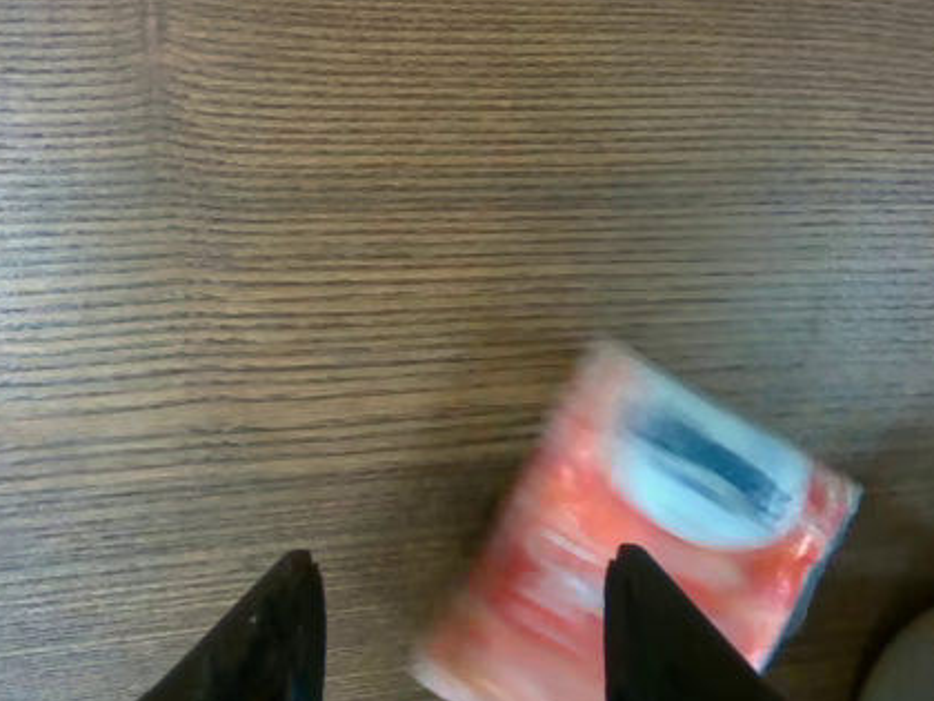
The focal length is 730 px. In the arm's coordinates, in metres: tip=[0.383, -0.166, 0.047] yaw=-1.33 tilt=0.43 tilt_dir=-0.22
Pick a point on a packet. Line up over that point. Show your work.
Packet: at (659, 475)
Going straight down, the gripper lands at: (411, 471)
Offset right in the image ≈ 0.047 m
Offset up in the image ≈ 0.003 m
Image right, in the arm's axes = (cos(yaw), sin(yaw)) = (cos(-1.33), sin(-1.33)) = (0.238, -0.971)
Image up, in the arm's axes = (-sin(yaw), cos(yaw)) = (0.971, 0.238)
Move = offset right * image right + offset up * image up = 0.047 * (0.238, -0.971) + 0.003 * (0.971, 0.238) = (0.014, -0.045) m
Goal = tip + move = (0.383, -0.166) + (0.014, -0.045) = (0.397, -0.211) m
Length of the move = sqrt(0.014^2 + (-0.045)^2) = 0.047 m
Lined up already (within 0.02 m)? 0.047 >= 0.02, so no
